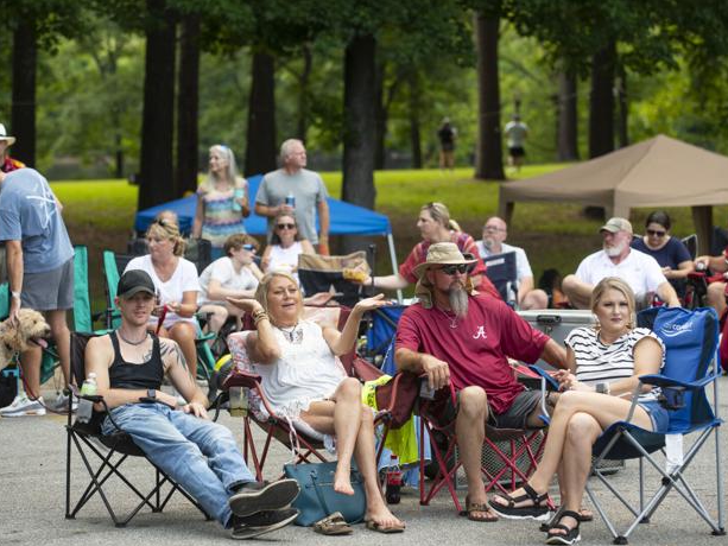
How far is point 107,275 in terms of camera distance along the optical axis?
73.9 feet

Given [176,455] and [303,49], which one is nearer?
[176,455]

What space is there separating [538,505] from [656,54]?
24.1 meters

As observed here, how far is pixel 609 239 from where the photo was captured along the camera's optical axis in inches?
850

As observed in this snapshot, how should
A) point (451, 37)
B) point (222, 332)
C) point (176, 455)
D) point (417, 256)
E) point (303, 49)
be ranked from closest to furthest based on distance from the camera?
point (176, 455)
point (417, 256)
point (222, 332)
point (451, 37)
point (303, 49)

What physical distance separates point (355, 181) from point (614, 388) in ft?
81.6

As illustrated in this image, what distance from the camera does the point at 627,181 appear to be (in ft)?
108

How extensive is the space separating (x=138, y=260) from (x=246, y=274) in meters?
2.58

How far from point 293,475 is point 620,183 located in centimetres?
2005

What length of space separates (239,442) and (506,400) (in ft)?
12.1

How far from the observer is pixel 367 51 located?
37533mm

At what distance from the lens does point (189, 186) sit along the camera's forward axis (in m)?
49.5

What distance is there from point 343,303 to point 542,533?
1013 cm

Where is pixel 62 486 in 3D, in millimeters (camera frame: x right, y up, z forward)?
(-1504, -1063, 15108)

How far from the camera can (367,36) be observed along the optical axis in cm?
3678

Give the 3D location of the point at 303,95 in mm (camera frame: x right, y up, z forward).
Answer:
(-1008, 2954, 50408)

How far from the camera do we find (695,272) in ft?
82.3

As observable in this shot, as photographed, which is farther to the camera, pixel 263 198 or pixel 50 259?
pixel 263 198

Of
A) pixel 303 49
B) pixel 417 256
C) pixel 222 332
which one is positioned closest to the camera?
pixel 417 256

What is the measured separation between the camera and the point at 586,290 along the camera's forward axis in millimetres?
21845

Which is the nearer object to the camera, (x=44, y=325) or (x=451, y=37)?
(x=44, y=325)

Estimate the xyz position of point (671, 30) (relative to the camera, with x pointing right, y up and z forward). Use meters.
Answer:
(4.03, 3.18, 39.69)

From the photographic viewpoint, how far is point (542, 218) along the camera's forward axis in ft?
171
